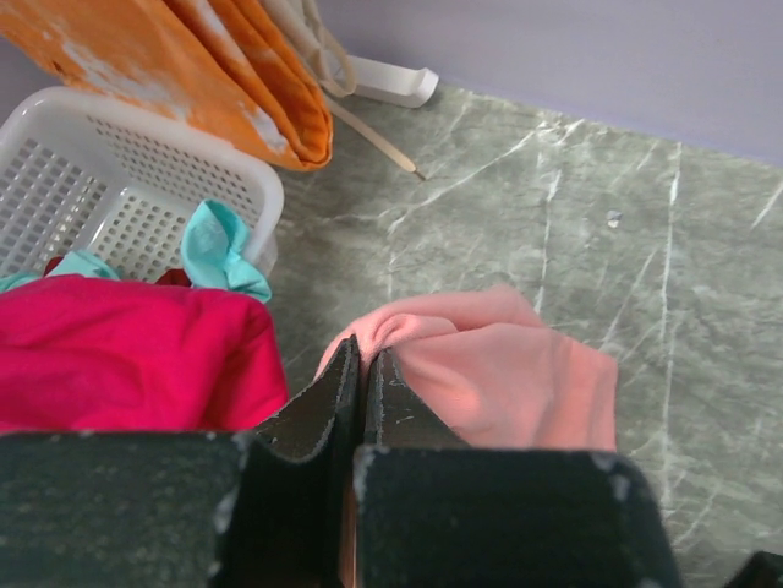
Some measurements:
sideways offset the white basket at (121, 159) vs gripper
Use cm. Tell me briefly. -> Just about 24.9 cm left.
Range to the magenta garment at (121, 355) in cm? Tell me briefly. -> Estimated at 26.2 cm.
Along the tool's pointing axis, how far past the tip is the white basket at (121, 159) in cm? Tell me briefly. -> 29.7 cm forward.
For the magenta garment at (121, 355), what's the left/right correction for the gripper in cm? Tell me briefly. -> Probably 14.3 cm left.
